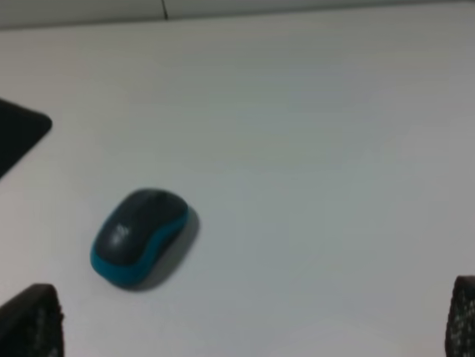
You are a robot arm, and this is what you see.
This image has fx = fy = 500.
Question: Considering the gripper fingers open to 0.09 m, is the mouse too wide to fit between them? True or false?
Answer: false

Question: Give the horizontal direction the mouse has to move in to be centred in the image.
Answer: right

